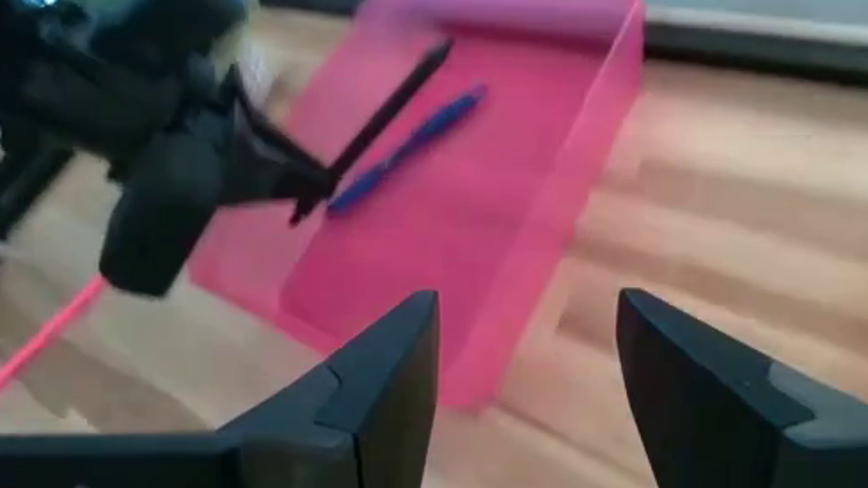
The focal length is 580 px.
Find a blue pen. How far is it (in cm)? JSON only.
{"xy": [437, 125], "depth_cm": 39.5}
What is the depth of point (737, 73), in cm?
34.1
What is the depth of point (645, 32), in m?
0.361
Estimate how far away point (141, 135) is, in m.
0.227
